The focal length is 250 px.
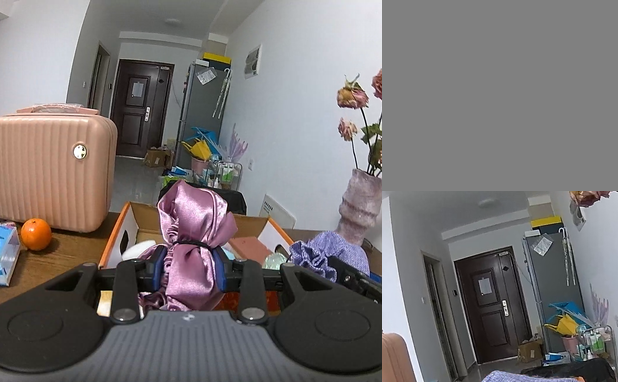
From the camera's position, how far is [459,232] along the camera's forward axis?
471.4 cm

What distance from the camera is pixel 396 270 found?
274.0 cm

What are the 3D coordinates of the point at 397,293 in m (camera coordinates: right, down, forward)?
(-1.179, 0.026, 2.719)

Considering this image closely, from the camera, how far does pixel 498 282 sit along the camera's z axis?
4861 mm

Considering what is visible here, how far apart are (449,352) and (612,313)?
8.642 feet

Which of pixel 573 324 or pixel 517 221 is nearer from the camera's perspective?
pixel 573 324

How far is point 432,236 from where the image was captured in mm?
4249

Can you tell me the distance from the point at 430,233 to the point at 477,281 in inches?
54.54

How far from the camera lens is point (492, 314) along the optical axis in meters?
4.821

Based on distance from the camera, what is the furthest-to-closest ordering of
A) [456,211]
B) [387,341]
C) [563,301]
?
1. [456,211]
2. [563,301]
3. [387,341]

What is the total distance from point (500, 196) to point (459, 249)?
5.126ft

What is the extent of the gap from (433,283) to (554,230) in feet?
6.647

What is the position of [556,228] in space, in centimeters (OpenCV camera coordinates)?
(69.7, -77.0, 307.1)

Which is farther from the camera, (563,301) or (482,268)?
(482,268)

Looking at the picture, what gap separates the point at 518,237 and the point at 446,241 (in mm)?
1395

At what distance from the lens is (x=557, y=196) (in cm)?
295.8

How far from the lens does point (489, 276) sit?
16.036 feet

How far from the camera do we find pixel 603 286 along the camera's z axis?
192.1cm

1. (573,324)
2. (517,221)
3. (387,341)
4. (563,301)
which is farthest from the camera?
(517,221)

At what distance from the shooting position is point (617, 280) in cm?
156.8

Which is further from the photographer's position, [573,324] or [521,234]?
[521,234]

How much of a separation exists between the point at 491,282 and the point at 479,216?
131.4cm

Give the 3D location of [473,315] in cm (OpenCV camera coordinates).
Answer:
(-53.1, 56.2, 485.9)
